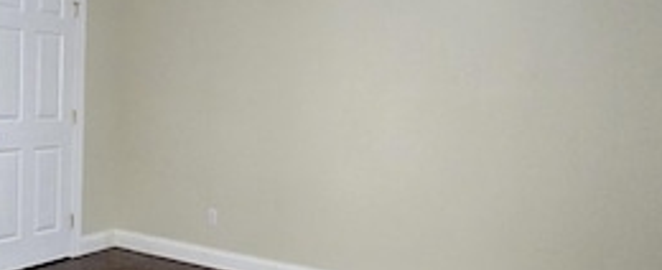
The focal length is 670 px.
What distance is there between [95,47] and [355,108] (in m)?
1.91

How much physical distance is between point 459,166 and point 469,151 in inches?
3.9

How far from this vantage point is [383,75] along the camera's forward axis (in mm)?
3965

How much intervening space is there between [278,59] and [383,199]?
3.59ft

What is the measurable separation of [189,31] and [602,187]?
266cm

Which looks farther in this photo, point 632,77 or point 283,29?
point 283,29

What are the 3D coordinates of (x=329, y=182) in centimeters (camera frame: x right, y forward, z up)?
(-3, 415, -29)

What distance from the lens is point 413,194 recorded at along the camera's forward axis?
12.9ft

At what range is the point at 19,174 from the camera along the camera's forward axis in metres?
4.01

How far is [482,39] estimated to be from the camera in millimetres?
3718

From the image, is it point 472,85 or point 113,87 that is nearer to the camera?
point 472,85

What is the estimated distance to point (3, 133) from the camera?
12.7 ft

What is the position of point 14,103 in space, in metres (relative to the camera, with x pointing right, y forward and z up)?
(-2.00, 3.93, 0.20)

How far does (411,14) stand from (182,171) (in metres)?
1.91

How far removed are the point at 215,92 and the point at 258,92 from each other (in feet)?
1.11

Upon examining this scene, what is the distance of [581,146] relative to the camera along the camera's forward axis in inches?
140

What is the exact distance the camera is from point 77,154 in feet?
14.7

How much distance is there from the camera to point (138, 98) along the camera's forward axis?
15.6ft

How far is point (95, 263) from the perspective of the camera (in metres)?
4.38

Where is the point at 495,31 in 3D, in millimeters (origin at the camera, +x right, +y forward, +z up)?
(815, 3690, 530)
